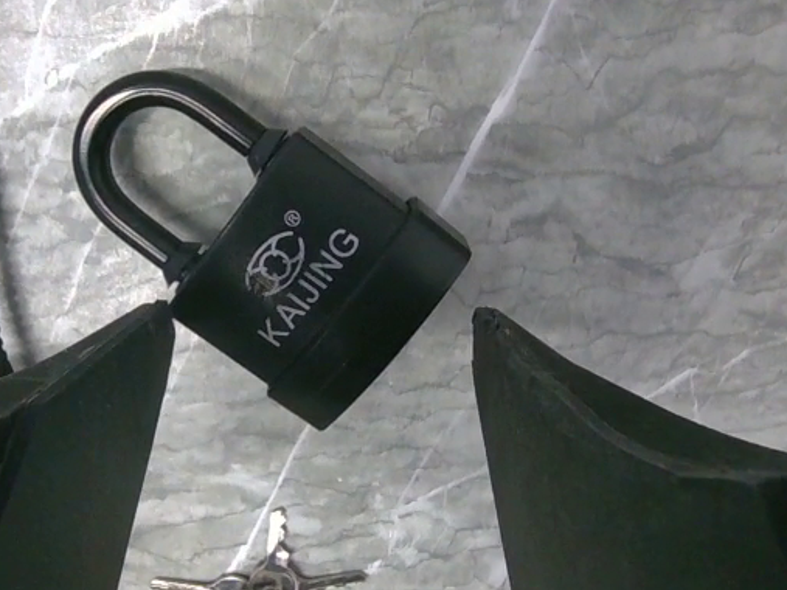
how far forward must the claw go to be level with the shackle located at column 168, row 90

Approximately 1.7 inches.

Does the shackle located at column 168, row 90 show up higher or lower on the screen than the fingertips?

Higher.

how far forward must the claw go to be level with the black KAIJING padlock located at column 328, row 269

Approximately 0.3 inches.

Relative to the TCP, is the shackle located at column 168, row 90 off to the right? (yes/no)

No.

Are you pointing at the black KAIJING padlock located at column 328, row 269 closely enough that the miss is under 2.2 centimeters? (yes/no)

Yes.

